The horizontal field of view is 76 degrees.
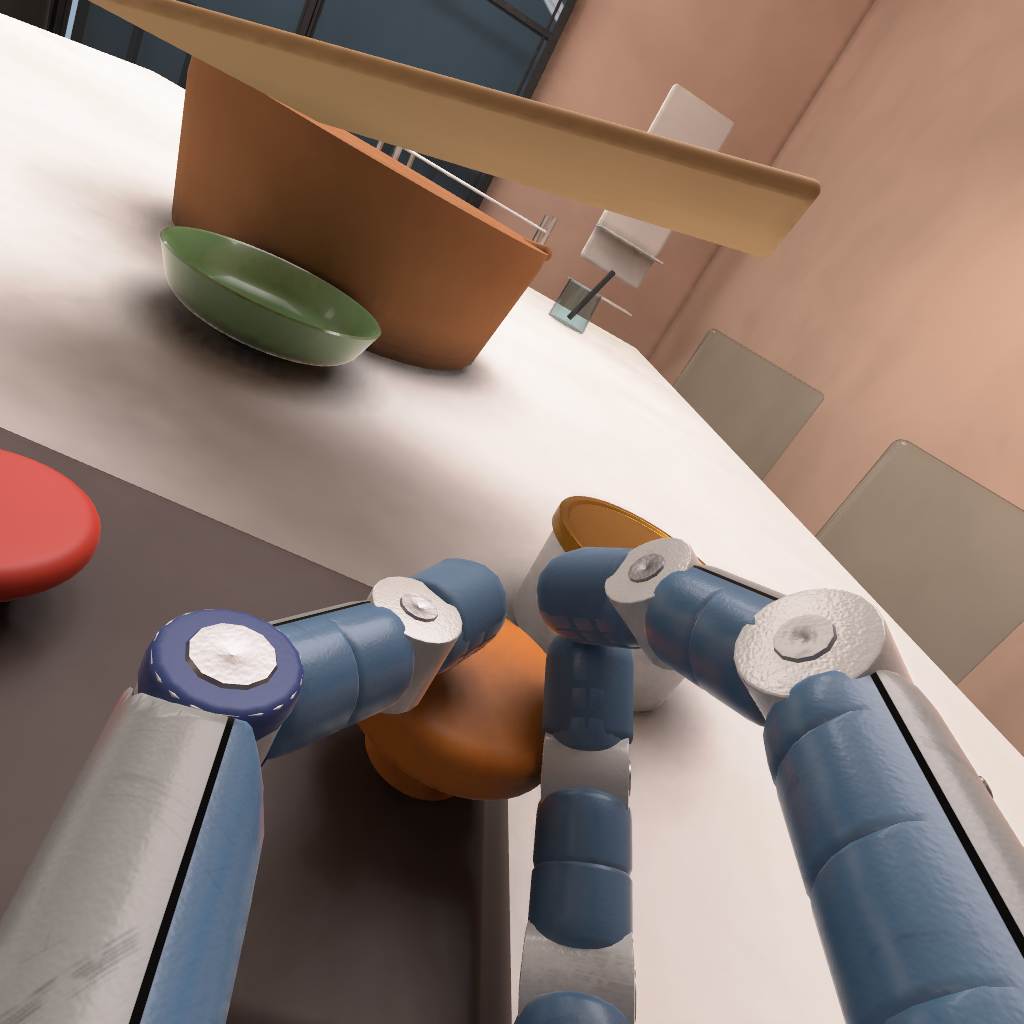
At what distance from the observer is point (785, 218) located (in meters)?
0.292

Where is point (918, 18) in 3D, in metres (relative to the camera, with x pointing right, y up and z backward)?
(1.751, 2.125, -2.809)

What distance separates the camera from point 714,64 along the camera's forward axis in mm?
3435

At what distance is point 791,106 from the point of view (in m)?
3.524

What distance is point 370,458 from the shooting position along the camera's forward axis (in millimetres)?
444

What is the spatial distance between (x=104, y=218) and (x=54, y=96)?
54.6 cm

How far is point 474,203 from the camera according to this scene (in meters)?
3.614

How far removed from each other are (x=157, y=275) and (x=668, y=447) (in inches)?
29.10

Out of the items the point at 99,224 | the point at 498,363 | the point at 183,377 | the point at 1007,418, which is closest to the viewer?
the point at 183,377

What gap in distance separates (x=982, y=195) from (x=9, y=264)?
2425 mm

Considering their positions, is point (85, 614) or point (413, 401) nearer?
point (85, 614)

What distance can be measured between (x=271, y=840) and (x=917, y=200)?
2.784 metres

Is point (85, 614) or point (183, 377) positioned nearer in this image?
point (85, 614)

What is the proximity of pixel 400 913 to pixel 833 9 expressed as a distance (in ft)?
14.748

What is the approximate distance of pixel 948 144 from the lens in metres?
2.206

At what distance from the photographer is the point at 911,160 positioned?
2370mm

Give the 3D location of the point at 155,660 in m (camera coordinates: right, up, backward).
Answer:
(-0.039, -0.016, -0.072)

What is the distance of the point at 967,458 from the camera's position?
1.572 metres

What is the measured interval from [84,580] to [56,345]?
0.290 metres

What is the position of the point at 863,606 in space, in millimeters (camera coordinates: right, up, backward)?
(41, -11, -77)

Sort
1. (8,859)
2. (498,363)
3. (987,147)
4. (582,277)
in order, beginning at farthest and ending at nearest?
(582,277)
(987,147)
(498,363)
(8,859)

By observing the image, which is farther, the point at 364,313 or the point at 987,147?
the point at 987,147

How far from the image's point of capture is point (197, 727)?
67 mm
